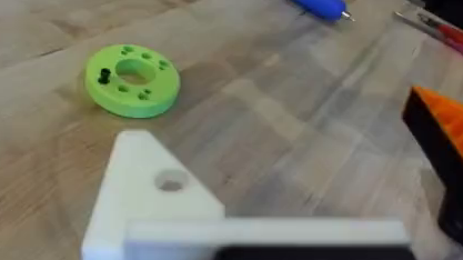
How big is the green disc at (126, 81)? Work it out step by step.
Real size ≈ 8.6 cm
Endpoints: (86, 81), (179, 81)
Size in pixels = 179 - 86 = 93 px
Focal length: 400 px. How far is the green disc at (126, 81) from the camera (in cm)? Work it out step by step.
Depth = focal length × real size / size in pixels = 400 × 8.6 / 93 = 37.0 cm
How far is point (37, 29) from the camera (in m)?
0.417
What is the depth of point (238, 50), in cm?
50.8
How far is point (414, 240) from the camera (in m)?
0.359
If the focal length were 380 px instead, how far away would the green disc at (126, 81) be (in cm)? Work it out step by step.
Depth = focal length × real size / size in pixels = 380 × 8.6 / 93 = 35.1 cm
